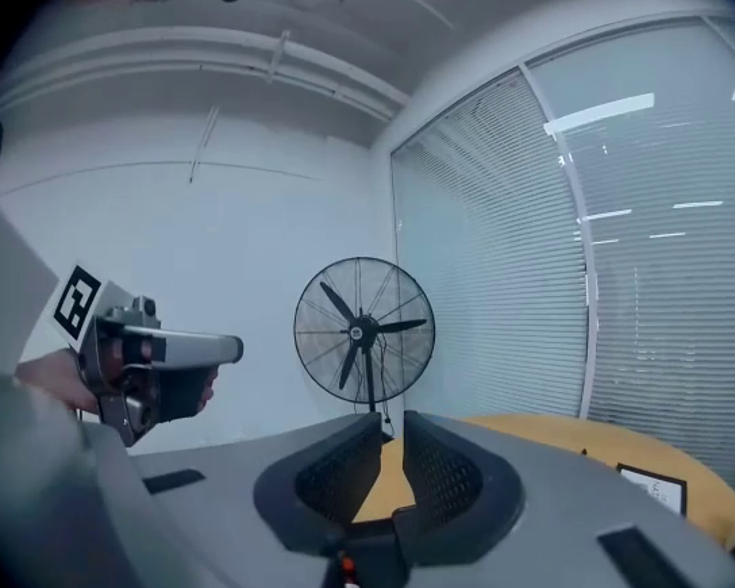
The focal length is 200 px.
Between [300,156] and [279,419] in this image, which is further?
[300,156]

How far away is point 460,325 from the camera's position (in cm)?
96.5

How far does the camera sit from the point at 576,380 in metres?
0.486

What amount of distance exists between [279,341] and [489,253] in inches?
48.48

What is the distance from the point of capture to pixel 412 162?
4.098ft

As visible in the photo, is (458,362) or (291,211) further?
(291,211)

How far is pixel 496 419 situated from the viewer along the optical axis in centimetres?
58.1

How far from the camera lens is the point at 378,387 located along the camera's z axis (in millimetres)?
1074

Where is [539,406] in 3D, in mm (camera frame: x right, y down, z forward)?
(706, 458, 594)

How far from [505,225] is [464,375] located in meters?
0.759

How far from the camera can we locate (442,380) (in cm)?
104.5

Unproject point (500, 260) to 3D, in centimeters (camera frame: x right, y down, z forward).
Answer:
(58.1, -16.1, 79.0)

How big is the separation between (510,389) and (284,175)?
6.035ft

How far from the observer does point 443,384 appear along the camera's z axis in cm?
103.5

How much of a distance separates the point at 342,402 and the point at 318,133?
2.087 metres

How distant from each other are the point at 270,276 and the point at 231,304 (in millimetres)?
278

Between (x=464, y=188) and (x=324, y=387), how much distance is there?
1293 mm

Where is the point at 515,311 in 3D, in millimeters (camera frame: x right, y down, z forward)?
(622, 65, 728)

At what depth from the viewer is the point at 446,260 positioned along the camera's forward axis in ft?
3.423

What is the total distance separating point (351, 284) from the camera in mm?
1082

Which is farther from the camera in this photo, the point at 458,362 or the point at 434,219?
the point at 434,219
